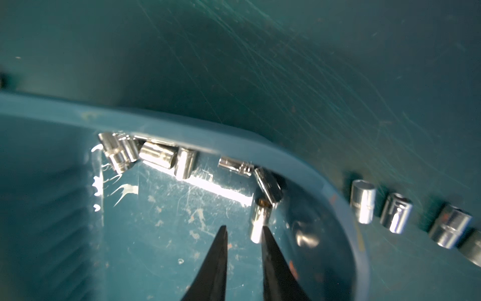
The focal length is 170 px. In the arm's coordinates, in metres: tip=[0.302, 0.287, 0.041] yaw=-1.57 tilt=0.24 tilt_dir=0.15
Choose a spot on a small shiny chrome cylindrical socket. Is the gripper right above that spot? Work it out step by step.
Small shiny chrome cylindrical socket: at (260, 219)
Where the gripper would land: (241, 214)
Error right in the image ≈ 0.013 m
Error up in the image ≈ 0.002 m
Image right, in the arm's axes = (cos(yaw), sin(yaw)) = (cos(-1.57), sin(-1.57)) = (0.001, -1.000)
Image up, in the arm's axes = (-sin(yaw), cos(yaw)) = (1.000, 0.001)
Move = error right × image right + error up × image up = 0.013 × (0.001, -1.000) + 0.002 × (1.000, 0.001) = (0.002, -0.013) m
Goal = tip + move = (0.302, 0.287) + (0.002, -0.013) = (0.304, 0.274) m
Distance to move = √(0.002² + (-0.013)²) = 0.013 m
Lined up (within 0.02 m)? 0.013 < 0.02, so yes
